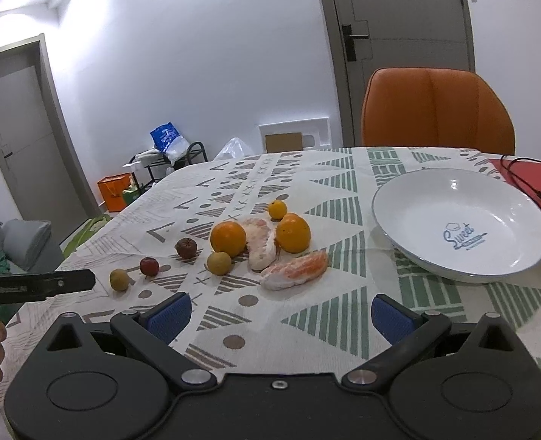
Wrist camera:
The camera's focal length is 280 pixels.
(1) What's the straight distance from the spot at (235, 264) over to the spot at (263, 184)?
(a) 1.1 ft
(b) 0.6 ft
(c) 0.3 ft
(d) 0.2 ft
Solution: (b)
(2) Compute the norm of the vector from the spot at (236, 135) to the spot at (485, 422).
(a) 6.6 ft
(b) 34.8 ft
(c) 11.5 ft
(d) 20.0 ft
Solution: (a)
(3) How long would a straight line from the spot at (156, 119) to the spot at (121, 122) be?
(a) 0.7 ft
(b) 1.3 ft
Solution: (b)
